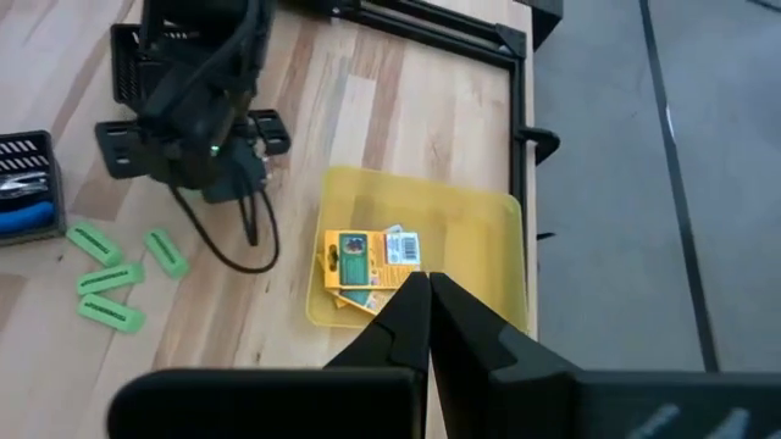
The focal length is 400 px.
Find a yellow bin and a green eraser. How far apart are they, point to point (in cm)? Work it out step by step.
Yellow bin: at (465, 221), depth ≈ 55.9 cm
Green eraser: at (86, 235), depth ≈ 42.1 cm
Offset in the image plane ≈ 43.2 cm
Depth offset = 55.9 - 42.1 = 13.8 cm
Total distance = sqrt(offset in the image plane^2 + depth offset^2) = sqrt(43.2^2 + 13.8^2) = 45.4 cm
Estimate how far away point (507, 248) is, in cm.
53.7
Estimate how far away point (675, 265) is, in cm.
179.2
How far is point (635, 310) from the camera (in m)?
1.648
